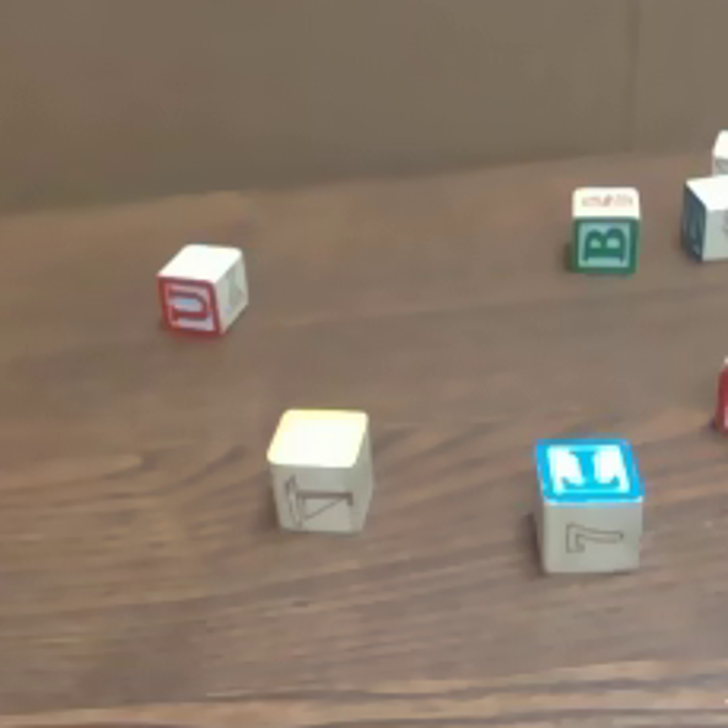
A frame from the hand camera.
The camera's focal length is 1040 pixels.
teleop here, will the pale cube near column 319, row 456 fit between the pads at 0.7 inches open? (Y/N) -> N
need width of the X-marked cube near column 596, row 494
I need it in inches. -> 1.1 inches
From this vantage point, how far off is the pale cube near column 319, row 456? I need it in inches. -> 13.4 inches
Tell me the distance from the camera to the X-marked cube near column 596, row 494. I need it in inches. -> 12.3 inches
